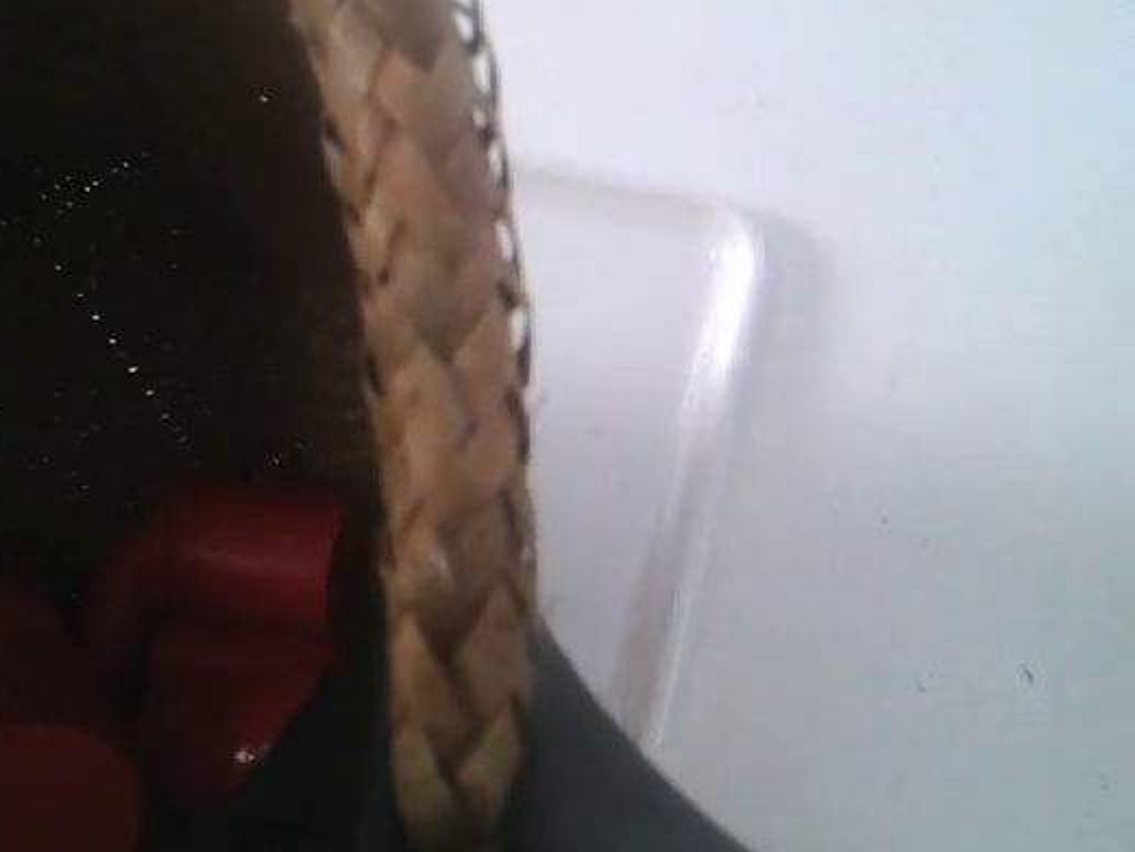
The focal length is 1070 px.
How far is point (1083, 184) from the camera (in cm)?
41.4
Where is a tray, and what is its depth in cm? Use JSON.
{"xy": [700, 382], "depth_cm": 39.2}
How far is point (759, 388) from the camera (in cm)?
39.0
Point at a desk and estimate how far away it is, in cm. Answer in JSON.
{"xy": [961, 273], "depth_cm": 40.2}
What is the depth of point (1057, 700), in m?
0.345
